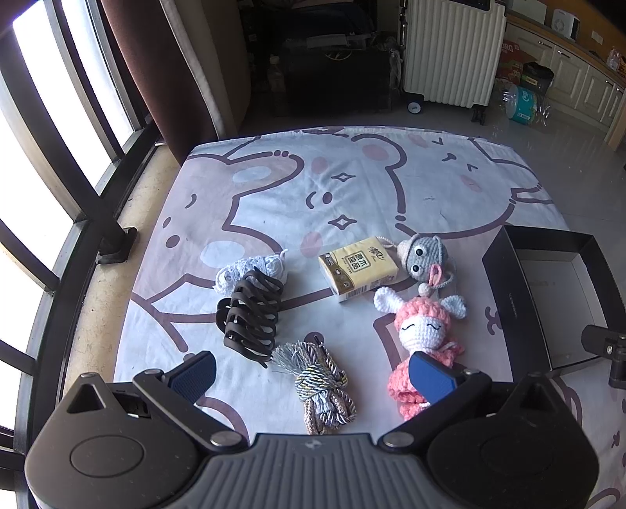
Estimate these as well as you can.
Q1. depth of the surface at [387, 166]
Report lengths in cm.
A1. 44.9

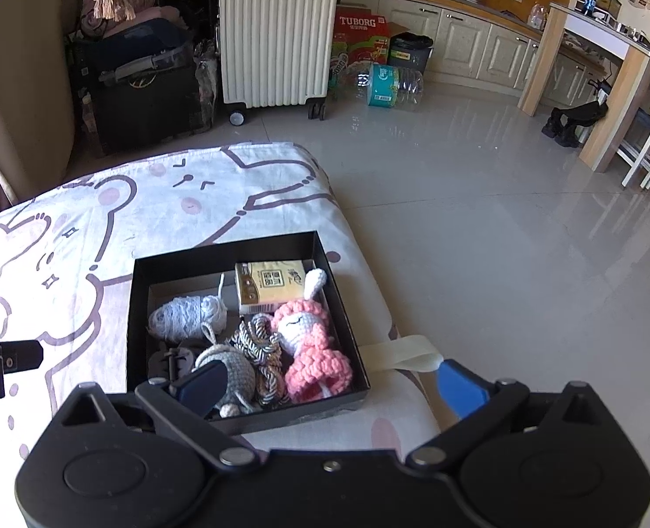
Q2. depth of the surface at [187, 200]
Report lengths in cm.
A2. 46.7

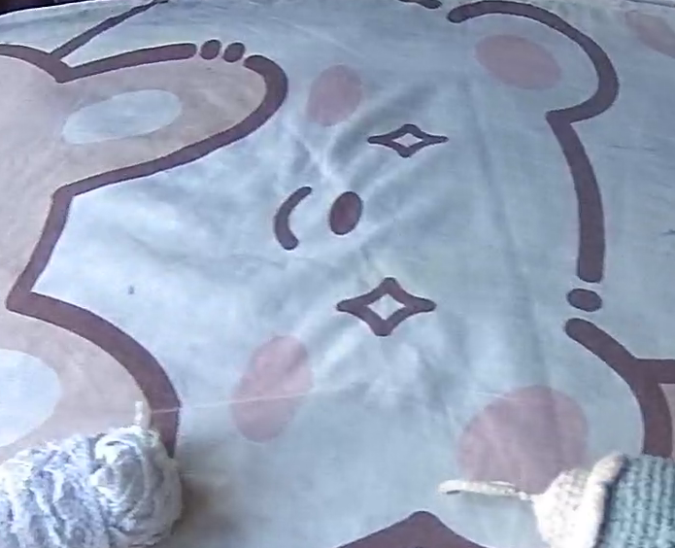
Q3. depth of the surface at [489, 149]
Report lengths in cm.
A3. 34.3

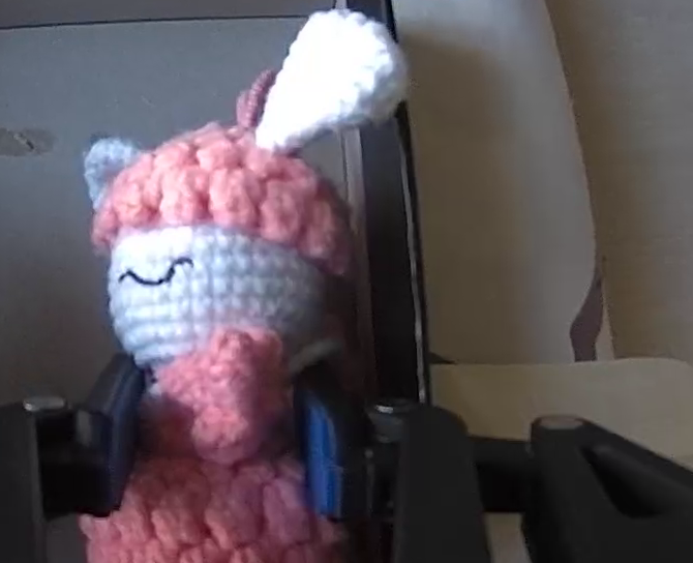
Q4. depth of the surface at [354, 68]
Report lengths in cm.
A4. 12.2

